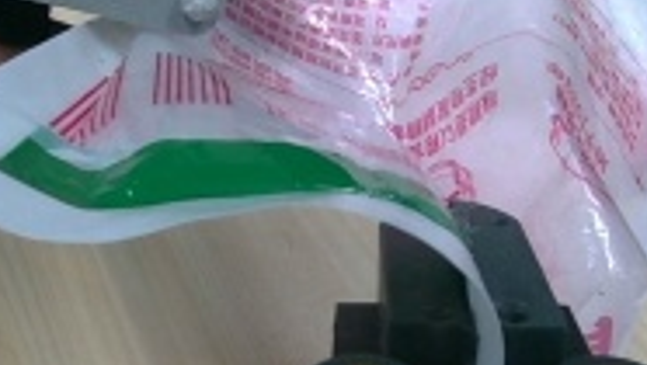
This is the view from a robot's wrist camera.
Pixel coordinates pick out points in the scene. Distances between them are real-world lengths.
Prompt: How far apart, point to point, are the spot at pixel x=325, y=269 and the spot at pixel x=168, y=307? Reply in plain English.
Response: They're about 6.2 cm apart.

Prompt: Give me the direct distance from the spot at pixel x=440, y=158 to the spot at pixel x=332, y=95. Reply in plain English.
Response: About 2.7 cm, straight-line.

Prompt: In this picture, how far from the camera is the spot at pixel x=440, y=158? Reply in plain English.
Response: It's 15.1 cm away.

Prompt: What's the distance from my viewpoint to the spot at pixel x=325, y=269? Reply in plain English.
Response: 30.2 cm or so.

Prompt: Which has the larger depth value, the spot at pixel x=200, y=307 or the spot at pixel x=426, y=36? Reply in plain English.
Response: The spot at pixel x=200, y=307 is more distant.

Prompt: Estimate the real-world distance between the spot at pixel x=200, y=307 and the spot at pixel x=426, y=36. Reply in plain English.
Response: I get 15.5 cm.

